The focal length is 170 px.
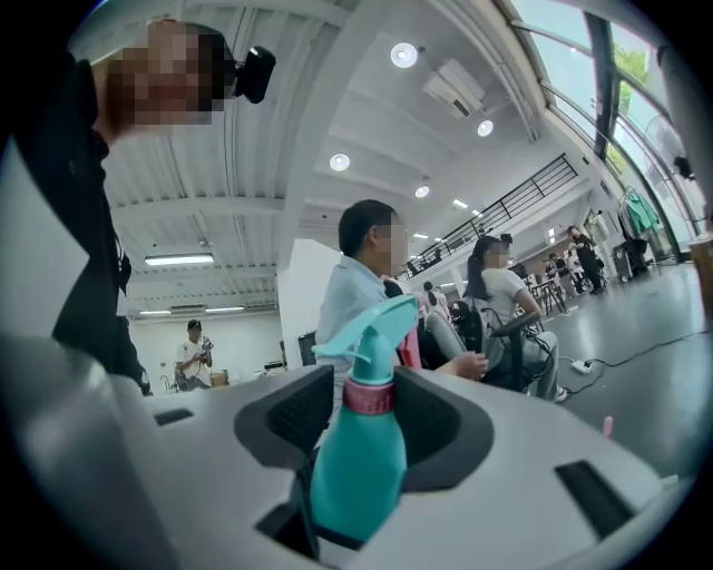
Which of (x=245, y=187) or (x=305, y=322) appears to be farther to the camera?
(x=305, y=322)

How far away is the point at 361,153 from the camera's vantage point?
413.8cm

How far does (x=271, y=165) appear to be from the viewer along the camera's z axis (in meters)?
1.401

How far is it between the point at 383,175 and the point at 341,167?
160.8cm

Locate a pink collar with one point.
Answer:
(368, 395)

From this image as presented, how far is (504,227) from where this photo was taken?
13.204ft

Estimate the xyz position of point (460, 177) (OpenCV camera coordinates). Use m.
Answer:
(3.341, -3.700, 4.752)

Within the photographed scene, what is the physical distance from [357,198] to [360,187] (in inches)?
18.65

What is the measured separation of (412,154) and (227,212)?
5242 millimetres

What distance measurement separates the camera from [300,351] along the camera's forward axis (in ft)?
9.145

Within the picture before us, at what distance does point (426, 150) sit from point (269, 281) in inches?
235.89

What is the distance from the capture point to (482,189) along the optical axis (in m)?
4.359

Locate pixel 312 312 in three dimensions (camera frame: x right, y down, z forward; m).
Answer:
(-1.058, 0.567, 3.428)

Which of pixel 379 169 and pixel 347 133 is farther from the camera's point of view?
pixel 379 169

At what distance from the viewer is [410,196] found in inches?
236.27

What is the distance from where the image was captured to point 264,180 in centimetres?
154.8

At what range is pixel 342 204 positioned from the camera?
5.787 meters

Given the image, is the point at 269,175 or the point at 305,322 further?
the point at 305,322
